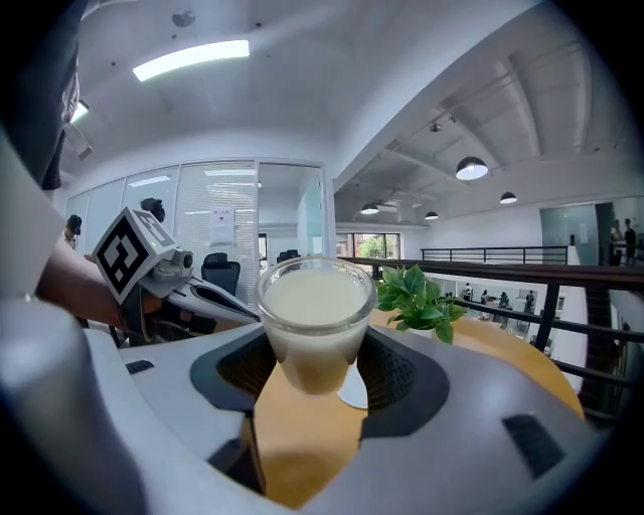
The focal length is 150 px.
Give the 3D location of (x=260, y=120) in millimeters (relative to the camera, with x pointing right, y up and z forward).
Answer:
(-912, 2055, 1800)

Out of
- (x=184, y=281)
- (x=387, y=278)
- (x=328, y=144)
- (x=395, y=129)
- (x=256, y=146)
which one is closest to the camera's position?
(x=184, y=281)

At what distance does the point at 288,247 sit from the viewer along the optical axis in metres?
4.508

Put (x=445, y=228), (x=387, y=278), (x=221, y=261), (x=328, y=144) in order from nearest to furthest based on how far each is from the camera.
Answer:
(x=387, y=278) → (x=221, y=261) → (x=328, y=144) → (x=445, y=228)

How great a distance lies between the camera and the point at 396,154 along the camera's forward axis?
2989mm

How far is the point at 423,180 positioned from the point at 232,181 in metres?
5.275

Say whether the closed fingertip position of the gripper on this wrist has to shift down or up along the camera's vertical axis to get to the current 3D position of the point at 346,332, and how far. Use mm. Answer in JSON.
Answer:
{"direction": "up", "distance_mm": 21}

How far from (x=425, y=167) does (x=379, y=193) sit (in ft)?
5.326

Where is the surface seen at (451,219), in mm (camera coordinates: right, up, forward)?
(4997, 1287, 4632)

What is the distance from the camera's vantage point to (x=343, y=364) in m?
0.071

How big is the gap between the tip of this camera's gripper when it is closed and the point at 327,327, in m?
0.058

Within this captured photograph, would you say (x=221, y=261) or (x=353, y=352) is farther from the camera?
(x=221, y=261)

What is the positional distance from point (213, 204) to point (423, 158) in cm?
468.8

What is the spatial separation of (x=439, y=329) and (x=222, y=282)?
1868 mm

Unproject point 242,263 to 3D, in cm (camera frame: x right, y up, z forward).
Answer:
(-98.5, -11.9, 181.0)

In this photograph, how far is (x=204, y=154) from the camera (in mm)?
1602

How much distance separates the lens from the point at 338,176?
6.689 ft

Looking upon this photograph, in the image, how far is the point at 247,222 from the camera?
182.9 cm

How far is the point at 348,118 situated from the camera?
164.8cm

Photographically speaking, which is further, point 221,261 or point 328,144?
point 328,144

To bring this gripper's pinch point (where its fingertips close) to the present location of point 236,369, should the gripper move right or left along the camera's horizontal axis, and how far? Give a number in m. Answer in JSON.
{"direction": "left", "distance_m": 0.028}

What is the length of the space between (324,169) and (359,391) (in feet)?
7.934

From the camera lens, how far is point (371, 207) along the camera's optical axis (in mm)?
4466

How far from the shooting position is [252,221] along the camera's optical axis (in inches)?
72.68

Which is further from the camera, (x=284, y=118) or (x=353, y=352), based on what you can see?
(x=284, y=118)

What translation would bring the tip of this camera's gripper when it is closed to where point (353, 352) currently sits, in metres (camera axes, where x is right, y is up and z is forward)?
(0.025, 0.001, -0.035)

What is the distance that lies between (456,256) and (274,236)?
662.6 cm
